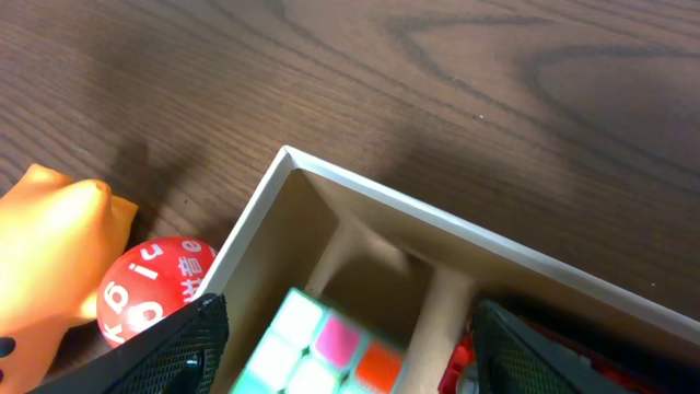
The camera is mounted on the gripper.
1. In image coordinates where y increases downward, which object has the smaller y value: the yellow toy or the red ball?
the yellow toy
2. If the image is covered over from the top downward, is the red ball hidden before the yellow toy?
no
